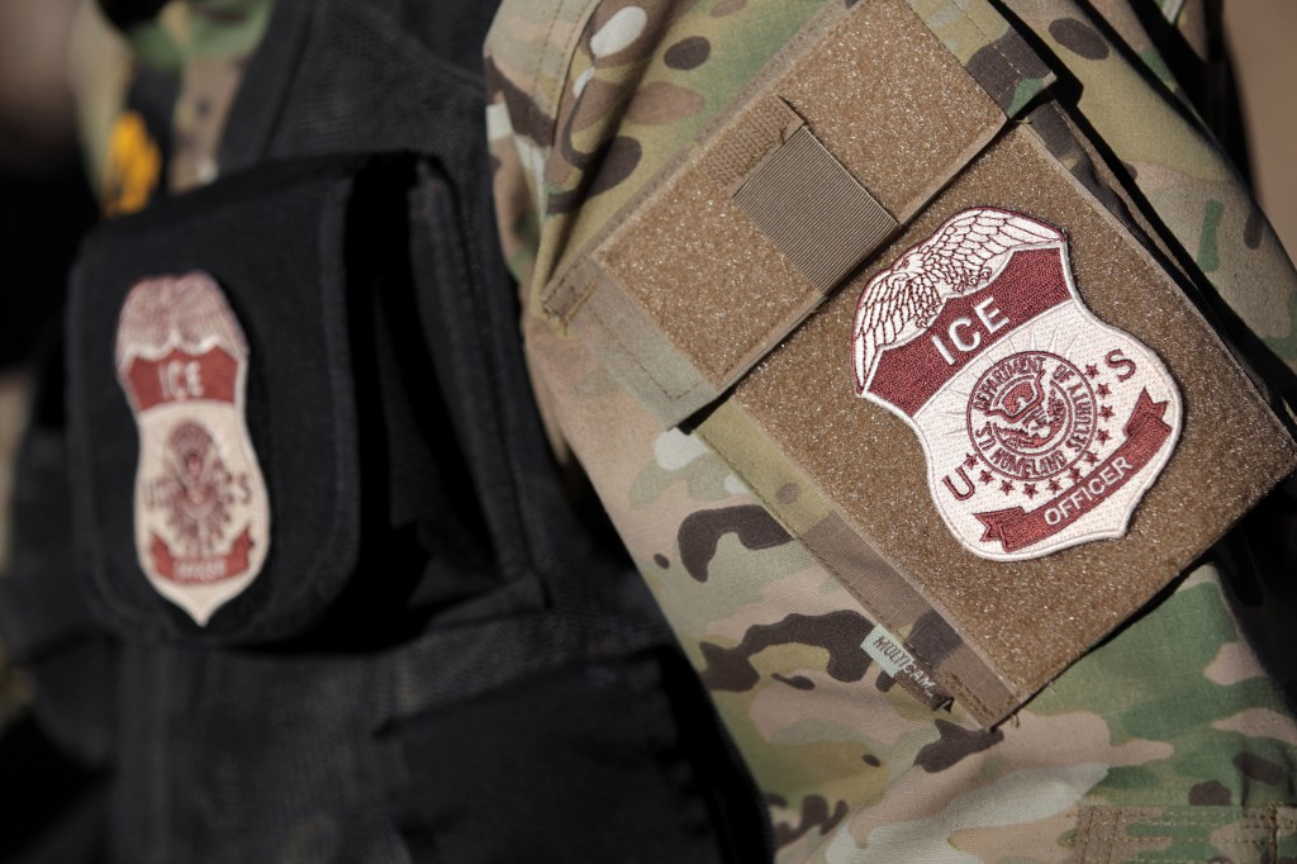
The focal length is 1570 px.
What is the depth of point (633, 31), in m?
0.362
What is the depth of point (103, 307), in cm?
43.4
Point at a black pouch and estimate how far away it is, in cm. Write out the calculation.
Position in the image: (204, 395)
Opposite edges: (196, 634), (243, 174)
Span in the image = sqrt((243 - 196)^2 + (634 - 174)^2) = 462 px
Actual span ≈ 12.0 cm
Distance from the camera = focal length * actual span / span in the image = 1570 * 12.0 / 462 = 40.8 cm
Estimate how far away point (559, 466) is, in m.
0.420
